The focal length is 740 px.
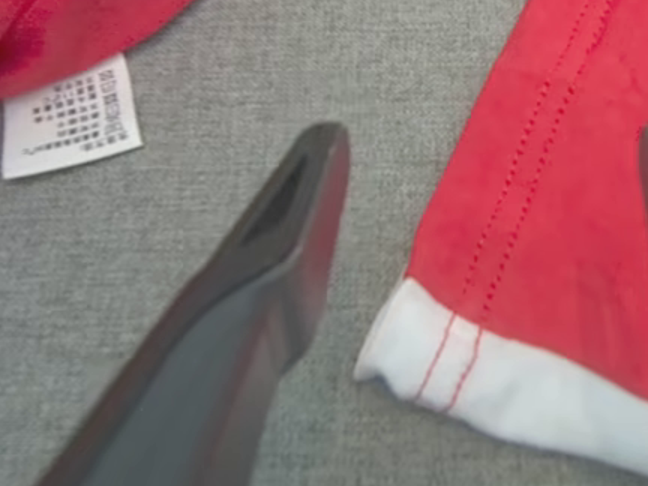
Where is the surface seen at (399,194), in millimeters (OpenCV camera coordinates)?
(15, -9, 146)

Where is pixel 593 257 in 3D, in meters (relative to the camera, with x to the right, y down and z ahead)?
(0.050, 0.003, 0.134)

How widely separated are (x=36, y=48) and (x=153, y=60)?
0.023 m

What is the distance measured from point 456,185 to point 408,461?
5.0 cm

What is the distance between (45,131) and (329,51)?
0.060m

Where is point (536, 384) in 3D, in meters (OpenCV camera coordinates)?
(0.036, 0.024, 0.127)

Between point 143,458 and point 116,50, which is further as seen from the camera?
point 116,50

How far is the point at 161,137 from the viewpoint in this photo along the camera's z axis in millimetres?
158

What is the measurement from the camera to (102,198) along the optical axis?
0.155m

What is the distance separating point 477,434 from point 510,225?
38 millimetres

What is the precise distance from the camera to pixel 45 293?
0.150 m

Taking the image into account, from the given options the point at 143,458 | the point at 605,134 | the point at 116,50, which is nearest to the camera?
the point at 143,458

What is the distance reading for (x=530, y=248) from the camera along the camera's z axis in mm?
137

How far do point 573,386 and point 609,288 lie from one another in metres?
0.019

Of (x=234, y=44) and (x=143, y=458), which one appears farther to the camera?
(x=234, y=44)

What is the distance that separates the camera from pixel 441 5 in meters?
0.162

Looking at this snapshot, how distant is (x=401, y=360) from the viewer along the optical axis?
0.131 meters

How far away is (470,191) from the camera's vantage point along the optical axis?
14.2 cm

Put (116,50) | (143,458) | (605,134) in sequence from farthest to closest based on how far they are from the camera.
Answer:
(116,50), (605,134), (143,458)

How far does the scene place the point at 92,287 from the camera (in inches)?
5.87

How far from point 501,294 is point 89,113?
93mm

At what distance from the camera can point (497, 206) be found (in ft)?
0.461
